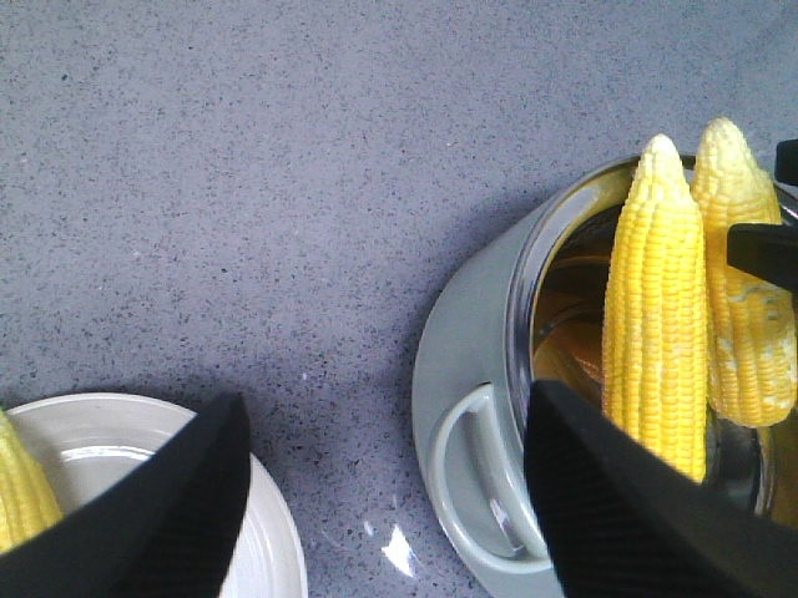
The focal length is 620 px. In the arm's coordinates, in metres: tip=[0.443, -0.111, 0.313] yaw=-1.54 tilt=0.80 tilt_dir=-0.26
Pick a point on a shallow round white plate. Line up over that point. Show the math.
Shallow round white plate: at (87, 439)
Spot straight below the gripper: (248, 488)
Error right in the picture ≈ -0.079 m
Error up in the picture ≈ 0.021 m
Picture right, in the arm's axes = (cos(yaw), sin(yaw)) = (cos(-1.54), sin(-1.54)) = (0.031, -1.000)
Picture up, in the arm's axes = (-sin(yaw), cos(yaw)) = (1.000, 0.031)
Move = error right × picture right + error up × picture up = -0.079 × (0.031, -1.000) + 0.021 × (1.000, 0.031) = (0.019, 0.080) m
Target = tip + move = (0.443, -0.111) + (0.019, 0.080) = (0.462, -0.031) m
Distance to move = √(0.019² + 0.080²) = 0.082 m
Lined up before moving (within 0.02 m)? 0.082 ≥ 0.02, so no
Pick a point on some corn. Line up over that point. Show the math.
Corn: at (752, 348)
Spot straight below the gripper: (248, 488)
Error right in the picture ≈ 0.239 m
Error up in the picture ≈ 0.068 m
Picture right, in the arm's axes = (cos(yaw), sin(yaw)) = (cos(-1.54), sin(-1.54)) = (0.031, -1.000)
Picture up, in the arm's axes = (-sin(yaw), cos(yaw)) = (1.000, 0.031)
Move = error right × picture right + error up × picture up = 0.239 × (0.031, -1.000) + 0.068 × (1.000, 0.031) = (0.075, -0.237) m
Target = tip + move = (0.443, -0.111) + (0.075, -0.237) = (0.518, -0.348) m
Distance to move = √(0.075² + (-0.237)²) = 0.249 m
Lined up before moving (within 0.02 m)? 0.249 ≥ 0.02, so no
